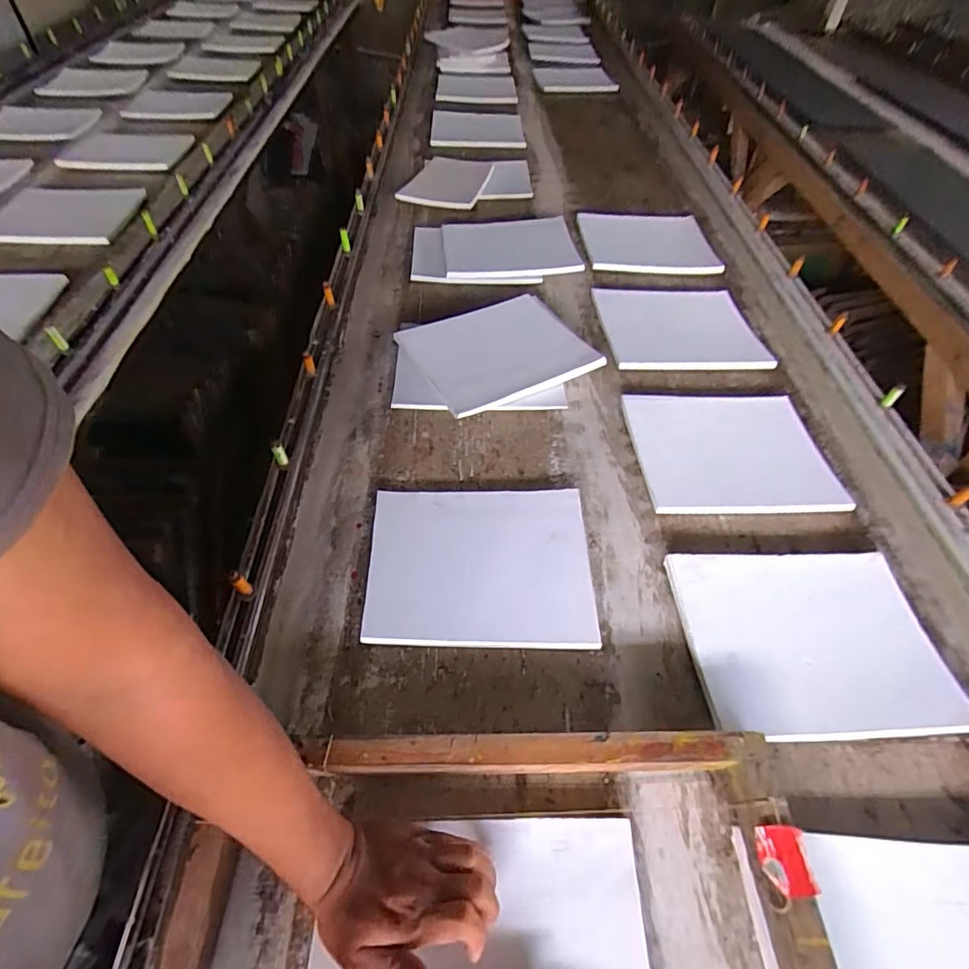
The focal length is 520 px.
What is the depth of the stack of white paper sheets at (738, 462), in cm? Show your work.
Edge pixels: (623, 396), (853, 509)
True size ≈ 38.4 cm
Size in the image = √((853 - 623)² + (509 - 396)²) = 256 px
Depth = focal length · true size / size in the image = 520 · 38.4 / 256 = 78.0 cm
